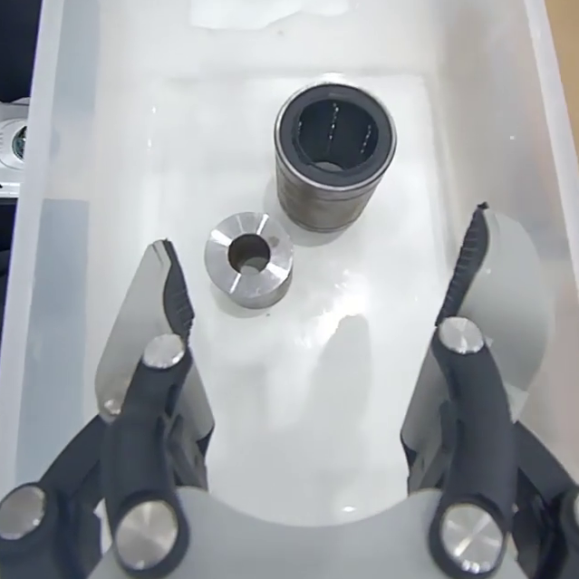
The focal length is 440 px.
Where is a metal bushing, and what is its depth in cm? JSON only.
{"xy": [248, 256], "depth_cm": 19.4}
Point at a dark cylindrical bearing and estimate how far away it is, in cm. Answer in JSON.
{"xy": [332, 130], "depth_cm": 20.6}
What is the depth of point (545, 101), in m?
0.161
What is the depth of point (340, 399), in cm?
22.3
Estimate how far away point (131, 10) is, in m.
0.210
